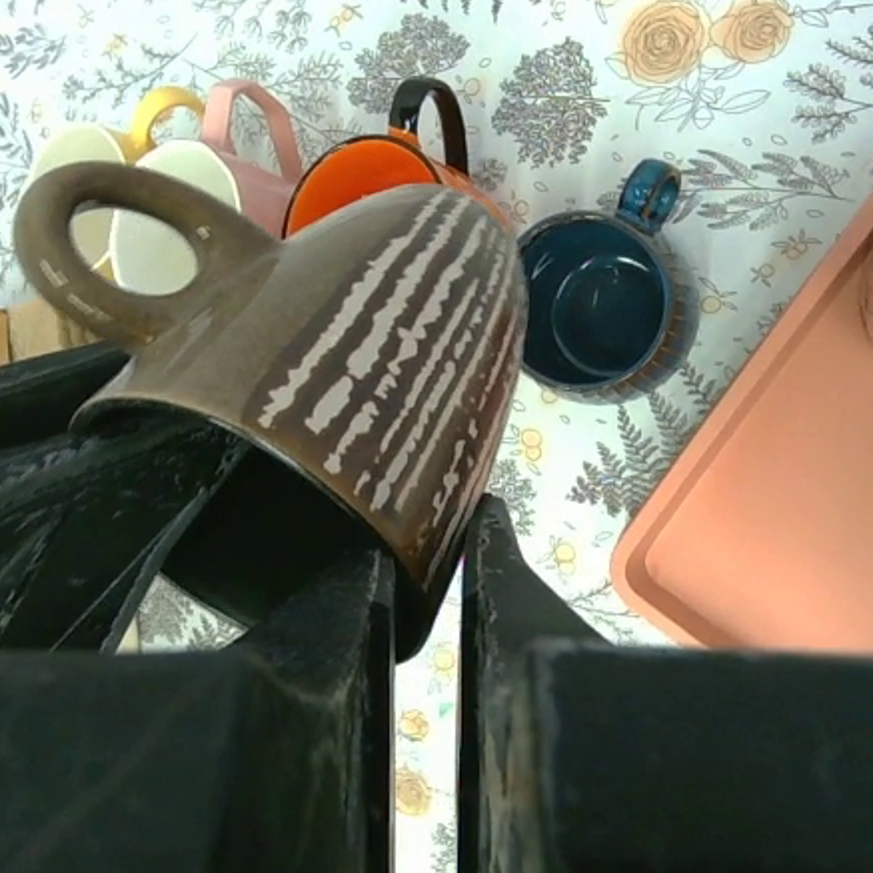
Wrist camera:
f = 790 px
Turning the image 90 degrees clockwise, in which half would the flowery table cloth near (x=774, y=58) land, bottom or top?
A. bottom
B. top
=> A
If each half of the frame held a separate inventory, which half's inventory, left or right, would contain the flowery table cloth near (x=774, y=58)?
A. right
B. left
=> A
